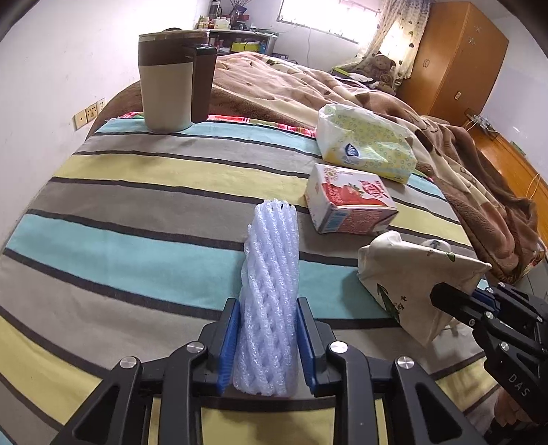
<question>How far does pixel (427, 262) lie from the point of view of this shot (m)?</question>
<answer>The camera is 0.116 m from pixel (427, 262).</answer>
<question>In this picture, how far from the camera is pixel (361, 77) (m)?</question>
<answer>Depth: 1.784 m.</answer>
<question>Guess how far pixel (210, 91) is from the lens. (Unit: m)</question>
<answer>About 0.204 m from the camera.</answer>
<question>Along the viewing direction, how far away is pixel (414, 267) (m)?</question>
<answer>The camera is 0.123 m from pixel (414, 267).</answer>
